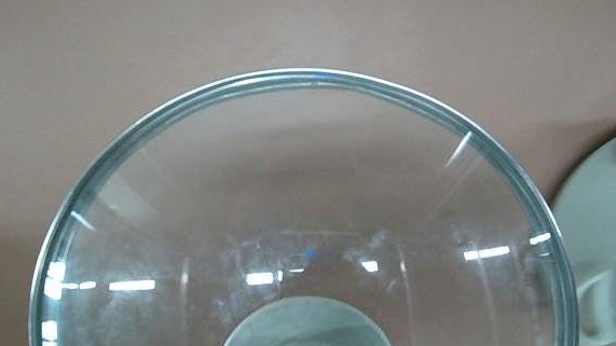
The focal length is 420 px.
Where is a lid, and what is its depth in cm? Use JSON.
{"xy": [147, 301], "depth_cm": 22.9}
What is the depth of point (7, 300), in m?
0.448
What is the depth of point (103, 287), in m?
0.212
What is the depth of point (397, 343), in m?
0.396
